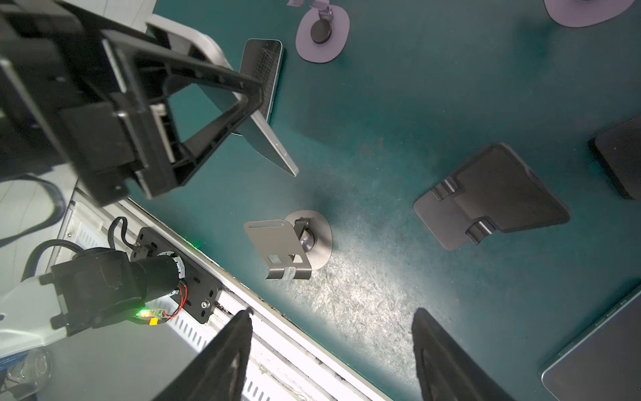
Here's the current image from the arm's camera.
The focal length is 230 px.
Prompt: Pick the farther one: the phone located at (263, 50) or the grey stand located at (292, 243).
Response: The phone

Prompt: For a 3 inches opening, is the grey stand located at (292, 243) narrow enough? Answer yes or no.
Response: No

